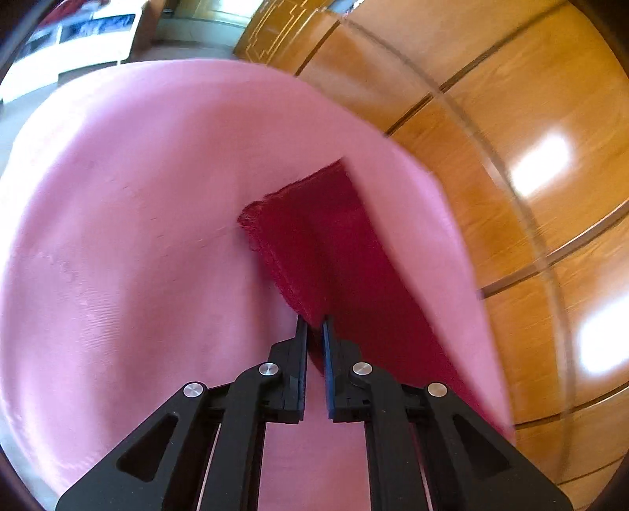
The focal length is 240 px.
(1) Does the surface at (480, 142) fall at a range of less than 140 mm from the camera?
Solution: No.
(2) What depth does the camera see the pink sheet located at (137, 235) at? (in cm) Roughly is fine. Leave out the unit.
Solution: 11
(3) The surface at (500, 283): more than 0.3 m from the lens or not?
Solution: Yes.
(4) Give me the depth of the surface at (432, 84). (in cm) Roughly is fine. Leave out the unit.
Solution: 36
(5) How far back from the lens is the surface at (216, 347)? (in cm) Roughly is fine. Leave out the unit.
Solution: 11
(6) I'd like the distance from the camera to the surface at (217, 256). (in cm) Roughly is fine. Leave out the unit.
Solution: 13
